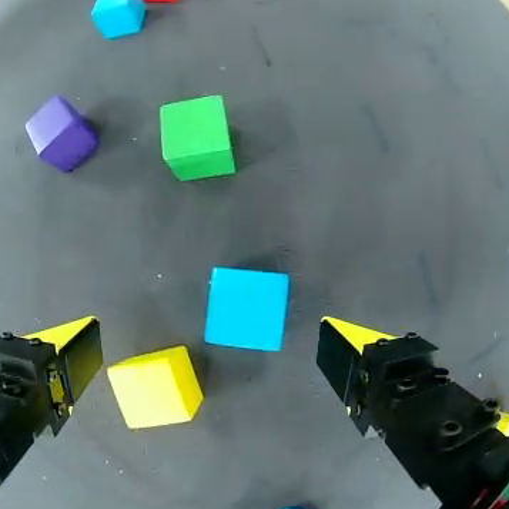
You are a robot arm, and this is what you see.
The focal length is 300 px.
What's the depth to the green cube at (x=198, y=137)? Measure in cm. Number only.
12.9
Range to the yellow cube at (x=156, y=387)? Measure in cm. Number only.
10.7
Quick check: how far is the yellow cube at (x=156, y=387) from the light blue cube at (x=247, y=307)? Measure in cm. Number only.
5.1
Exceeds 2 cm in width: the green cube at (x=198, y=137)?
yes
